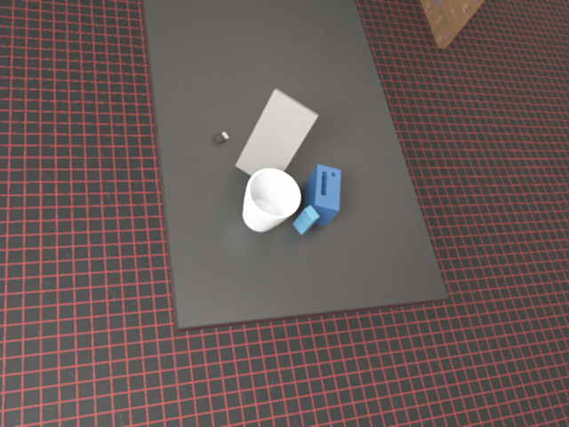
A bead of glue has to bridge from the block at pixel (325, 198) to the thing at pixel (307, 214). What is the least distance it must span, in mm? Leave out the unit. 7
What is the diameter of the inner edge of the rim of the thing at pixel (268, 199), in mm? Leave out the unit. 89
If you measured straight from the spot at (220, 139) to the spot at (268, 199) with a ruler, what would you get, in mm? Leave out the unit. 154
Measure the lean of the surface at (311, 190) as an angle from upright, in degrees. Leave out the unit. 0
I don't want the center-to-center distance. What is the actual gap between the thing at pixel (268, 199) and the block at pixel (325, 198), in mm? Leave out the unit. 41
